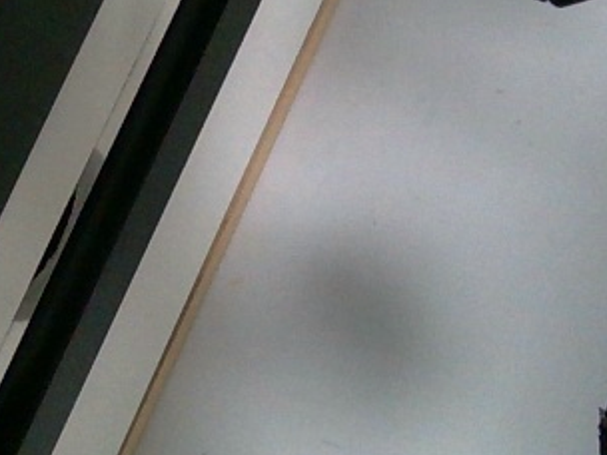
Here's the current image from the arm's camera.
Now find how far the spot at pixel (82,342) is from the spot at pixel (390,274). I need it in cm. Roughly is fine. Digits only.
17
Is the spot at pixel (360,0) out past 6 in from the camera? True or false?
true
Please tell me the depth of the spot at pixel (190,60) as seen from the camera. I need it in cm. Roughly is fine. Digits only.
11
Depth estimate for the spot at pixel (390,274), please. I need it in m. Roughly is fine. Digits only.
0.27
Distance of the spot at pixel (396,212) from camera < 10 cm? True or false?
false
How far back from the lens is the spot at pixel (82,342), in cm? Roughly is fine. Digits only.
11
